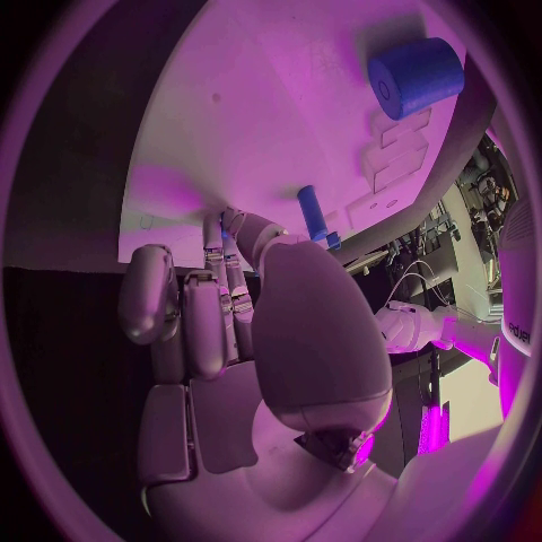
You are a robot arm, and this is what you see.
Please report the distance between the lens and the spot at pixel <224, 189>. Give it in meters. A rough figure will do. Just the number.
0.12

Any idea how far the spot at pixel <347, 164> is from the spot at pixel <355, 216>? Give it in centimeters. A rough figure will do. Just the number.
11

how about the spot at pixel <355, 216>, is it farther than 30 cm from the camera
Nope.

